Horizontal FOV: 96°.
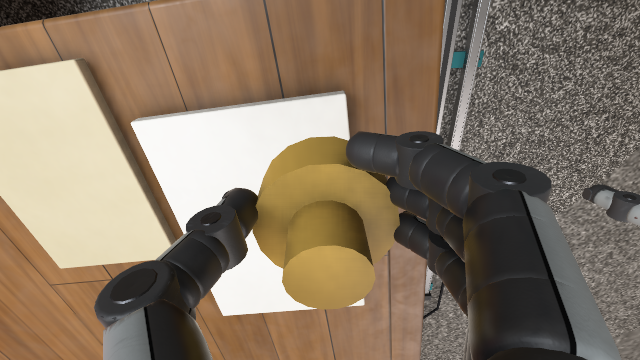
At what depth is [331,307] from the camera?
0.119 m

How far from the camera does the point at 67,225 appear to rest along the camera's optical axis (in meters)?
0.460

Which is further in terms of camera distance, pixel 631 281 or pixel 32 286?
pixel 631 281

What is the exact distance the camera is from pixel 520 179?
7.0cm

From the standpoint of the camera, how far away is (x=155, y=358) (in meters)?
0.064

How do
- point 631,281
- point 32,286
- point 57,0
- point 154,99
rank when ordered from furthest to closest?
point 631,281
point 57,0
point 32,286
point 154,99

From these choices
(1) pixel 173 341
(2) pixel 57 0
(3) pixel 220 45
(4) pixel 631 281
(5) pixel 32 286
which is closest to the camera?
(1) pixel 173 341

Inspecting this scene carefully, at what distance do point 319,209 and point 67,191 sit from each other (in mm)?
484

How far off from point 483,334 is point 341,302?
8.0cm

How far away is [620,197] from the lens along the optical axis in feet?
0.797

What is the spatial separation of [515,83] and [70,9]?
1740 mm

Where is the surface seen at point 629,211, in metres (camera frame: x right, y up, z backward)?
(0.256, -0.026, -0.238)

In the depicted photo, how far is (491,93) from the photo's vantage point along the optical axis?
3.922 feet

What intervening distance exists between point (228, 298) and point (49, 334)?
0.458m

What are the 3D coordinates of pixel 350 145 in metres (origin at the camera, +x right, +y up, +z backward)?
(0.012, 0.014, -0.113)

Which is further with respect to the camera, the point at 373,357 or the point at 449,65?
the point at 449,65

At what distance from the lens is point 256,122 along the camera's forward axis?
368mm

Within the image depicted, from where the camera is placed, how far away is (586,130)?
127.0 cm

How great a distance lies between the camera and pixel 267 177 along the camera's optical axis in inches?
5.32

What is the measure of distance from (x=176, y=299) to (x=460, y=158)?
0.311ft

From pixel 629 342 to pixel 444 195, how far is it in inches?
123.86

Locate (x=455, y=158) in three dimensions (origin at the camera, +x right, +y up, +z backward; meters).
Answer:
(0.040, 0.006, -0.084)

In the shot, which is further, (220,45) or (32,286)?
(32,286)
